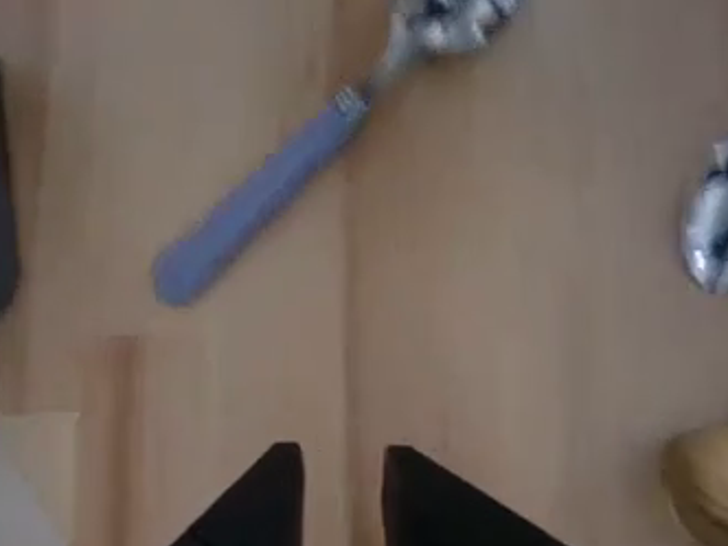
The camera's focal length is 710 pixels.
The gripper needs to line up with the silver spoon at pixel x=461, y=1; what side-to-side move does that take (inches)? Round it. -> I'd say 2 in right.
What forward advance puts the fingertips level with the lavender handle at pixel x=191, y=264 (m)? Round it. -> Looks like 0.14 m.
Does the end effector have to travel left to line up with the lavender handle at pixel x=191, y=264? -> yes
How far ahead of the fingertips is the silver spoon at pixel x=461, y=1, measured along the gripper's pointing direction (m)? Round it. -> Something like 0.17 m.
